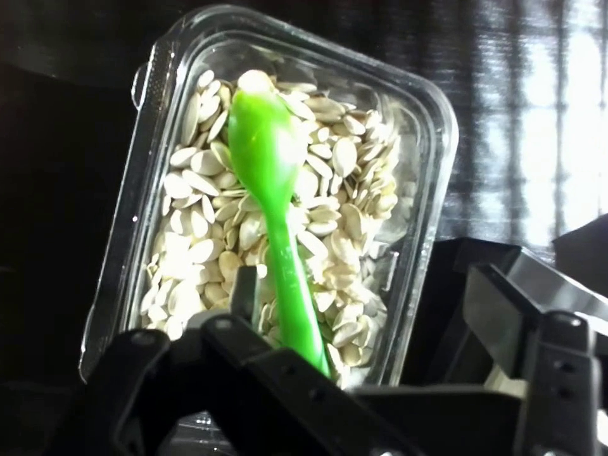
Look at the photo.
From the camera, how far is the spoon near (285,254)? 22.0 cm
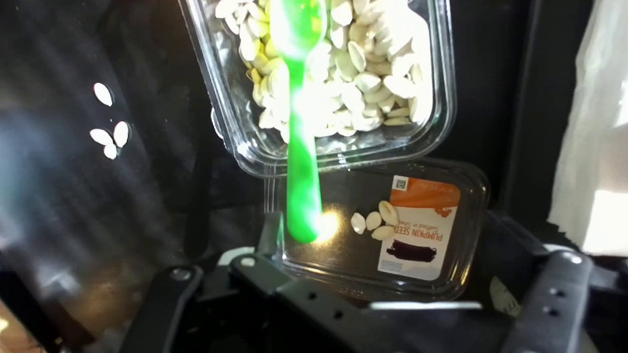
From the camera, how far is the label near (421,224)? 29.2 cm
